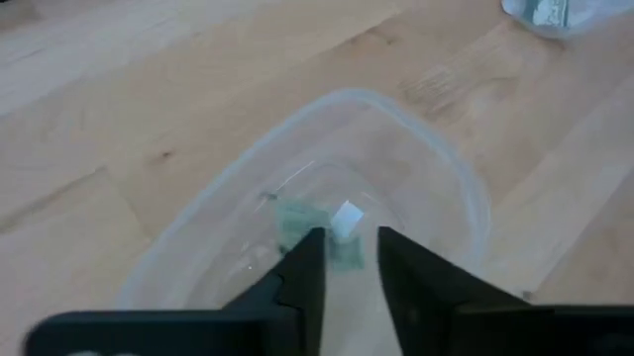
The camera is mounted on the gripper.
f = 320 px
Please determine whether the point at column 404, row 126 is closer to the camera than the point at column 423, row 313. (Y/N) N
Please determine whether the point at column 229, row 272 is closer to the camera than the point at column 398, row 290. (Y/N) N
Give the depth of the point at column 207, row 230 relative to the camera. Roughly 152 millimeters.
the camera and the point at column 109, row 134 more than 300 millimeters apart? (Y/N) N
How far away from the viewer does the point at column 296, row 202 sit? I'd estimate 165 millimeters.
What's the straight distance from the point at column 404, row 126 over to the point at column 229, row 272? Roughly 129 millimeters in a straight line.
